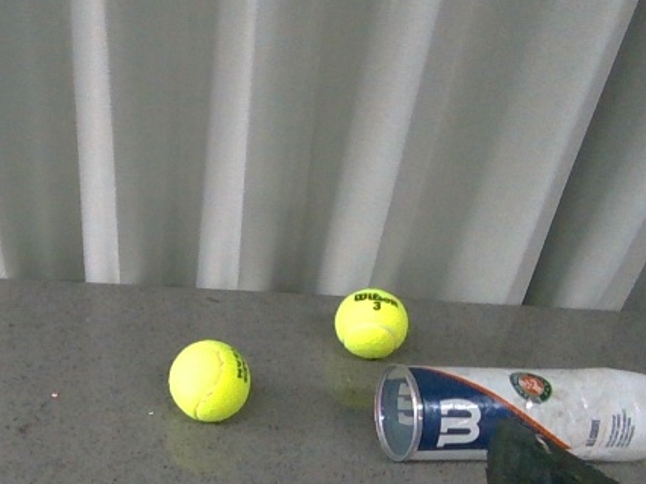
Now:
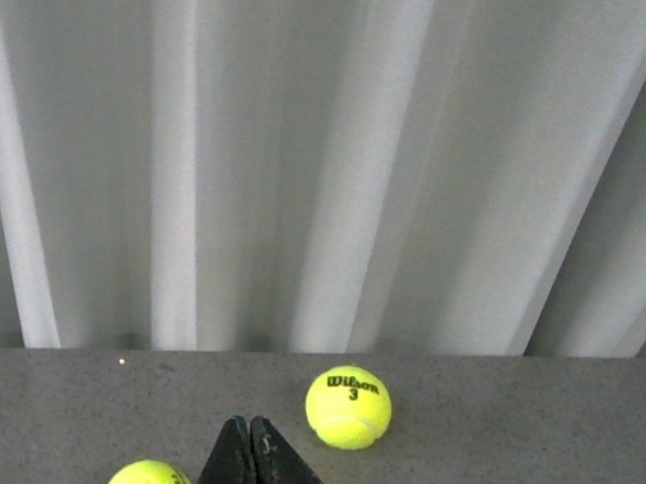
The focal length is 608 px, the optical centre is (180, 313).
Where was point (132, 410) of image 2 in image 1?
[184, 327]
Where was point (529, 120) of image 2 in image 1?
[523, 89]
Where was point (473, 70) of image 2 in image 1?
[476, 46]
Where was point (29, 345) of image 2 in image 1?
[92, 280]
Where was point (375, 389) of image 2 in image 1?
[395, 303]
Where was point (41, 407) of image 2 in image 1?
[106, 322]
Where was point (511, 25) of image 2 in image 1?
[507, 8]
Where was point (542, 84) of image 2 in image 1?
[532, 57]
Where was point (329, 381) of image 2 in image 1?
[356, 297]
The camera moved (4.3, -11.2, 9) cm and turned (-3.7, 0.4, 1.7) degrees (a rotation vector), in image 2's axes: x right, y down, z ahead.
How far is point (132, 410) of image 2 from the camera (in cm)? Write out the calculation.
Match in image 1: (184, 327)
Lens distortion: small
With the camera's turn undone = (184, 327) rotated by (3.7, -0.4, -1.7) degrees = (180, 288)
Shift in y = 288 - 410 = -122 px
Pixels from centre = 288 - 313 = -25 px
Depth = (focal length * move down - pixels from centre * move ahead) / shift = (608 * (-11.2) - (-25) * 9) / (-122) = (-6809.6 - (-225)) / (-122) = -6584.6 / (-122) = 54.0 cm
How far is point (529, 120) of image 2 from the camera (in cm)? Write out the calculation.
Match in image 1: (523, 89)
Lens distortion: small
With the camera's turn undone = (523, 89) rotated by (3.7, -0.4, -1.7) degrees = (519, 34)
Shift in y = 34 - 120 = -86 px
Pixels from centre = 34 - 313 = -279 px
Depth = (focal length * move down - pixels from centre * move ahead) / shift = (608 * (-11.2) - (-279) * 9) / (-86) = (-6809.6 - (-2511)) / (-86) = -4298.6 / (-86) = 50.0 cm
